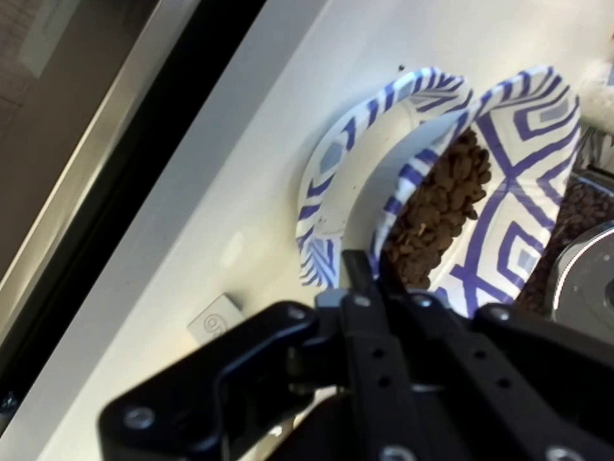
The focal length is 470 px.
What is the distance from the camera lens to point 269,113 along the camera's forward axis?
23.1cm

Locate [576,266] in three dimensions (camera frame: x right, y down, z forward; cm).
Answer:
(21.3, 2.8, 38.7)

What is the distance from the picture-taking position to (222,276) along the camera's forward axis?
272mm

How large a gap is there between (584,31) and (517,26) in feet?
0.404

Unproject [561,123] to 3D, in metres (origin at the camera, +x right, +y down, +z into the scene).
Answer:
(0.102, -0.043, 0.195)

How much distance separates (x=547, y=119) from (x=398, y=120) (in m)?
0.114

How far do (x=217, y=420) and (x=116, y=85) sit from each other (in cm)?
19.4

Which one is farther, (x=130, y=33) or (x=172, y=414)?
(x=130, y=33)

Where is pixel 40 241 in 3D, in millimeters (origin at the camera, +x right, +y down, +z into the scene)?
(-141, 6, 241)

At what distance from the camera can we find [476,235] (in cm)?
22.9

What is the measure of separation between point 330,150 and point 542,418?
0.168m

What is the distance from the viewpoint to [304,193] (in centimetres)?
23.9

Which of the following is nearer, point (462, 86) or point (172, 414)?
point (172, 414)

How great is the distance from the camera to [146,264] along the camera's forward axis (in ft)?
0.798

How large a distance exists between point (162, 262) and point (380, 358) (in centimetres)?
16.8

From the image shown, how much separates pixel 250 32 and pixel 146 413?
8.15 inches

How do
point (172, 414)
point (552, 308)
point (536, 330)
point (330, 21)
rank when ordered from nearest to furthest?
point (172, 414), point (536, 330), point (330, 21), point (552, 308)

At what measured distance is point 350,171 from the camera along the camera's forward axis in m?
0.298

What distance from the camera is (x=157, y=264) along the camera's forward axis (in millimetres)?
239

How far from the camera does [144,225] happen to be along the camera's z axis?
0.249 meters

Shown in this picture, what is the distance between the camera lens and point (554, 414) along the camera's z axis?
8.0cm

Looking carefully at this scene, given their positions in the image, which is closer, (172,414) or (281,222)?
(172,414)

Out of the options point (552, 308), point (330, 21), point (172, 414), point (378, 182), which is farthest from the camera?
point (552, 308)
